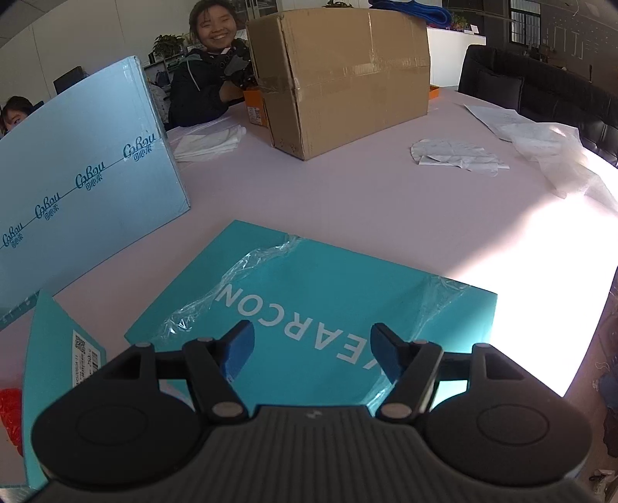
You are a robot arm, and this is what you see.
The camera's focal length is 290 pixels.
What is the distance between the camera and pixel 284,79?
Its depth is about 39 centimetres.
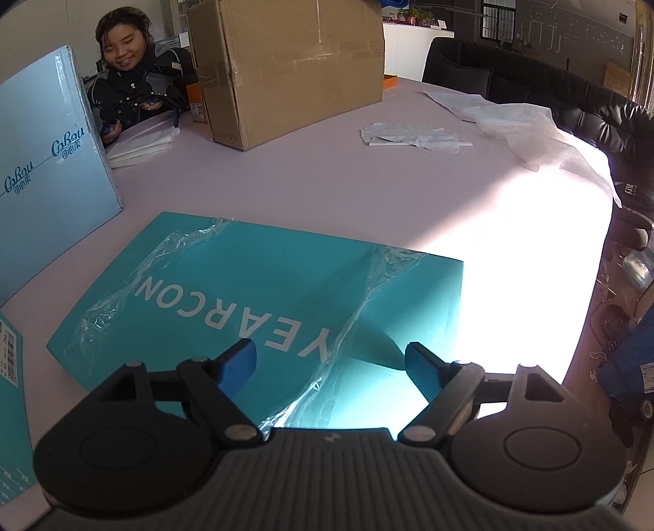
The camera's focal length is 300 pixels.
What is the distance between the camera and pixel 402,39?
Its depth is about 266 centimetres.
